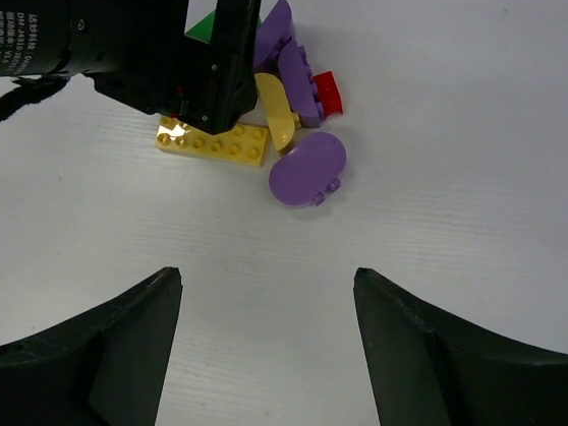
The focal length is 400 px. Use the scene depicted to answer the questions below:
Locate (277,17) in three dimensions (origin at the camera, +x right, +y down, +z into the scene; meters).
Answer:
(-0.005, -0.152, 0.312)

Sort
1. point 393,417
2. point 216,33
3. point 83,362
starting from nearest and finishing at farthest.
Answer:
point 83,362
point 393,417
point 216,33

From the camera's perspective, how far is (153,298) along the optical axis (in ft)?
0.380

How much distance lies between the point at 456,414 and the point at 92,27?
0.652ft

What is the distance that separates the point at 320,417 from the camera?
31.3 cm

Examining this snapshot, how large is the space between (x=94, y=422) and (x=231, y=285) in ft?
0.831

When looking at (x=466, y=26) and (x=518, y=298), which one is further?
(x=466, y=26)

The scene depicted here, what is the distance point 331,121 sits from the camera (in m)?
0.330

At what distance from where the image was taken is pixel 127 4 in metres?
0.193

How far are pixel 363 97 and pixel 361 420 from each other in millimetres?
255

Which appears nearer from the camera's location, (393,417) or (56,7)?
(393,417)

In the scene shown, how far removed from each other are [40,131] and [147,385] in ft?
1.130

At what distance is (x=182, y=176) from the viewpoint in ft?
1.128

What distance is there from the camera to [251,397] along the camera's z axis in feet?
1.054

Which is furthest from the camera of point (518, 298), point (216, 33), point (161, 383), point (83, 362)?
point (518, 298)

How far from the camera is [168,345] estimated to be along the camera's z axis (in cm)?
13.3

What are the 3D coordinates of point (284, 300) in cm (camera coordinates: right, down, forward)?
(0.0, 7.1, 32.4)

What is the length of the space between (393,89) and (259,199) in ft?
0.456

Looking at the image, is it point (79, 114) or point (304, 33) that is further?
point (79, 114)

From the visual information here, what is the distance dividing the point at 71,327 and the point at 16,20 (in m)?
0.126

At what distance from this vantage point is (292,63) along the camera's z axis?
0.308m

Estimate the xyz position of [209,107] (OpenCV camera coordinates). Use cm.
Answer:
(-4.5, -6.3, 23.8)

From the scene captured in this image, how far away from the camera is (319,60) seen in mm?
336
